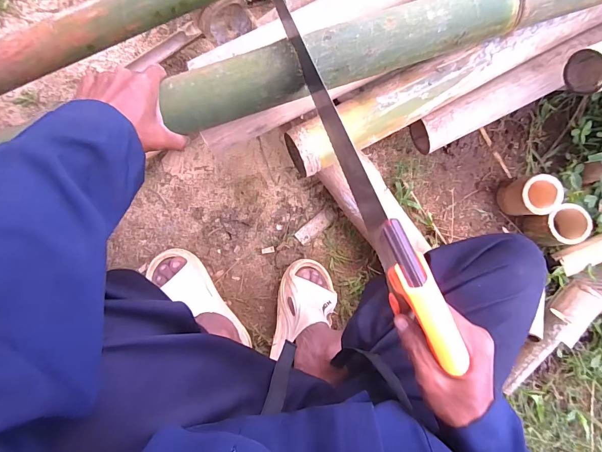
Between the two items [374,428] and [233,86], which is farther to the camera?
[233,86]

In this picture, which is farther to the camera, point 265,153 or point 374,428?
point 265,153

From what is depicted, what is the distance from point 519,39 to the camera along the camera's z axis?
1.721ft

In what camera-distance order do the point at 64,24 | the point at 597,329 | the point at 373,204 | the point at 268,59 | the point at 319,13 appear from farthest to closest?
the point at 597,329, the point at 319,13, the point at 64,24, the point at 268,59, the point at 373,204

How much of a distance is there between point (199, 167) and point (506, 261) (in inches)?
22.62

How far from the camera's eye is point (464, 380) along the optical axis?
0.30m

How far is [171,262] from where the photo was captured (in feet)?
2.21

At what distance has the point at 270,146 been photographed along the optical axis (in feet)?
2.38

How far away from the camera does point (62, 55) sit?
20.59 inches

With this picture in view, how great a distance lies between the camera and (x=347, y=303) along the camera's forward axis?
0.73 m

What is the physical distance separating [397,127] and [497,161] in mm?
365

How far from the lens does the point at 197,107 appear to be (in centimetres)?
41.9

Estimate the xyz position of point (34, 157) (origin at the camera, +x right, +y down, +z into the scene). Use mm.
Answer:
(-222, -57, 300)

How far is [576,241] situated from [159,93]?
0.77m

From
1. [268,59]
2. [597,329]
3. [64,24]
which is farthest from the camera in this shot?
[597,329]

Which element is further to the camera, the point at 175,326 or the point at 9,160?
the point at 175,326

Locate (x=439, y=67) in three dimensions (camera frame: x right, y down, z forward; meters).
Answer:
(0.207, -0.237, 0.515)

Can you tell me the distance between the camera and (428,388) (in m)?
0.30

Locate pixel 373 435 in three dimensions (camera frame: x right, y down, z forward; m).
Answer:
(0.059, 0.171, 0.283)

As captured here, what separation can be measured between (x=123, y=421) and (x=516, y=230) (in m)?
0.78

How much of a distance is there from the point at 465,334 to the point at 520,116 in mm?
668

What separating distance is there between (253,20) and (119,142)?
1.280 ft

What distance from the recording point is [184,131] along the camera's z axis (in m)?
0.43
